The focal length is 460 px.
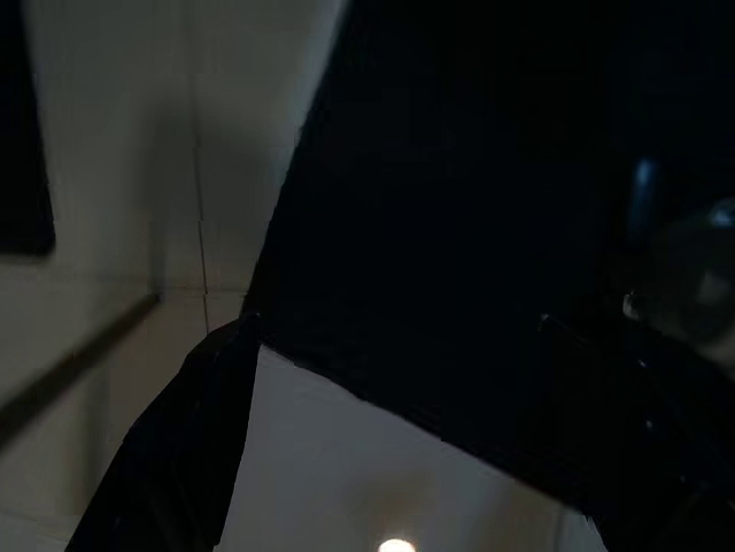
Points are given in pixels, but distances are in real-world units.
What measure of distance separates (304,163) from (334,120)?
7.4 cm

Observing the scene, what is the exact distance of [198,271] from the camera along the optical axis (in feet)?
2.463

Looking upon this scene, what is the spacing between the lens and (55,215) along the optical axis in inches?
31.22

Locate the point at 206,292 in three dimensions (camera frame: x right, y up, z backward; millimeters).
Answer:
(-265, -23, -757)

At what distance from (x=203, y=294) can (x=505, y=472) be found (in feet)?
1.795

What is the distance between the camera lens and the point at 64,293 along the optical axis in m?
0.825

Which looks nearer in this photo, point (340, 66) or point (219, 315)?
point (340, 66)

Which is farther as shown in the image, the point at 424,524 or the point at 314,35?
the point at 424,524

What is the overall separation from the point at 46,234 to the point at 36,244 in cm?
3.1

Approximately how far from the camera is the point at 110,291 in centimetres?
79.9

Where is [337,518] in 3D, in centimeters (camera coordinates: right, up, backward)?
(-5.4, -42.3, -81.3)

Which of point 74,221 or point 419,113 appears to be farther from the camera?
point 74,221

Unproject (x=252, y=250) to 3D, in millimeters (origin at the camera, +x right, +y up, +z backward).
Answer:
(-179, 44, -715)

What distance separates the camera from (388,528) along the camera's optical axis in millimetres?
788

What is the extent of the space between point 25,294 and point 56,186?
0.223m

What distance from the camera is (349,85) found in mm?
606

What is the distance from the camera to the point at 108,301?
0.806 m

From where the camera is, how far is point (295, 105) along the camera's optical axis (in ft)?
2.093

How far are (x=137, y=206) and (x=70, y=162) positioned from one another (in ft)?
0.473

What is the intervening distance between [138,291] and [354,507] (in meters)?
0.526

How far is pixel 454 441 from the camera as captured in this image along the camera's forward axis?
695 mm
